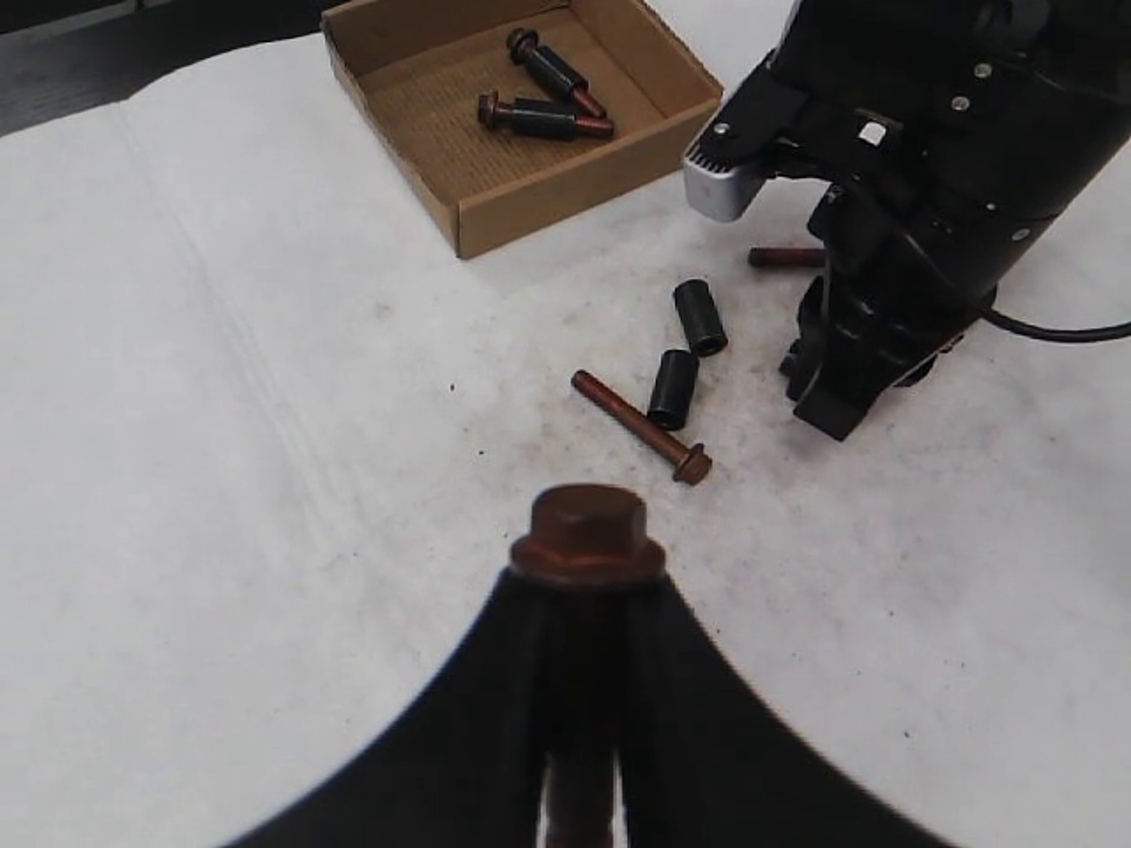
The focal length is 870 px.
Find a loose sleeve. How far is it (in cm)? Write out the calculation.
Pixel: (702, 317)
Edge pixels: (687, 282), (712, 355)
Span in pixels = sqrt((712 - 687)**2 + (355 - 282)**2) = 77 px
Physical span ~ 3.7 cm
Distance = focal length * physical span / span in pixels = 870 * 3.7 / 77 = 41.8 cm
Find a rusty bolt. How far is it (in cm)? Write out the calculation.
Pixel: (637, 426)
Edge pixels: (588, 372), (704, 477)
Span in pixels = sqrt((704 - 588)**2 + (477 - 372)**2) = 156 px
Physical span ~ 7.2 cm
Distance = focal length * physical span / span in pixels = 870 * 7.2 / 156 = 40.2 cm
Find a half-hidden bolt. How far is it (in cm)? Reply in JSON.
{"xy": [781, 260], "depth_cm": 43.6}
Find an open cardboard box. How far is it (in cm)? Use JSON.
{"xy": [584, 177], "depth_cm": 42.9}
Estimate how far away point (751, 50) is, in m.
0.53
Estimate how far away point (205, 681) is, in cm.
32.4
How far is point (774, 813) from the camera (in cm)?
6.5
